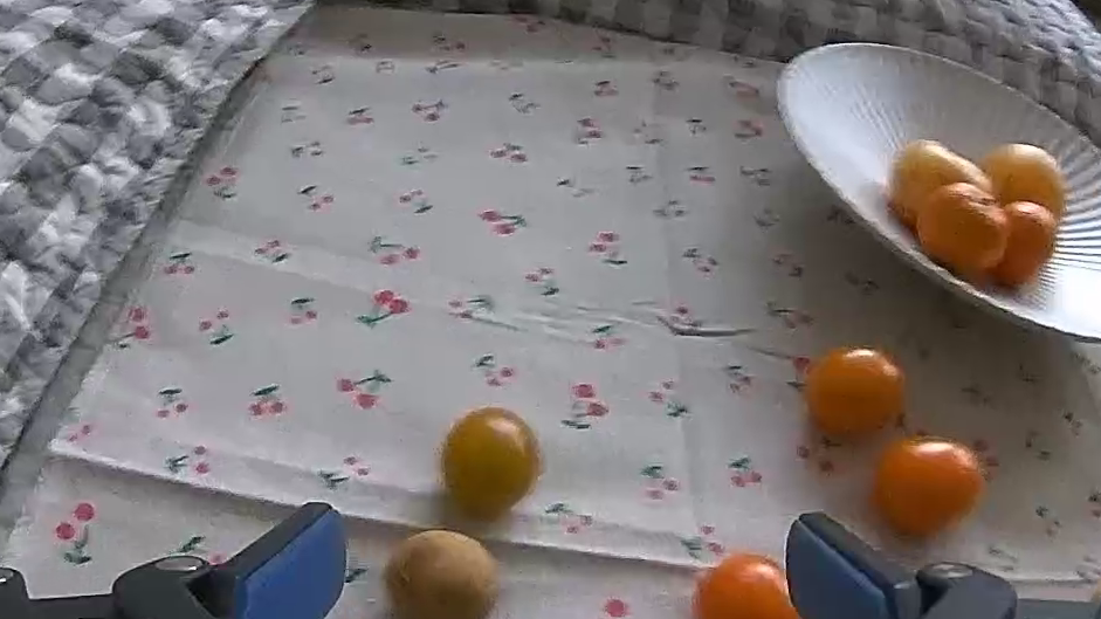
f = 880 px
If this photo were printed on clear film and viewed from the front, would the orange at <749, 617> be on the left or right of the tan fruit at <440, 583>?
right

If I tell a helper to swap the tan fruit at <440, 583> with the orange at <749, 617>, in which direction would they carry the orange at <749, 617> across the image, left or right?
left

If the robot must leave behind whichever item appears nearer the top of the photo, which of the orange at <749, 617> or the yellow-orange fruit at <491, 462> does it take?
the orange

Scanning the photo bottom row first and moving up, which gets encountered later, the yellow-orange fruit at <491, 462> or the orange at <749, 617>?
the yellow-orange fruit

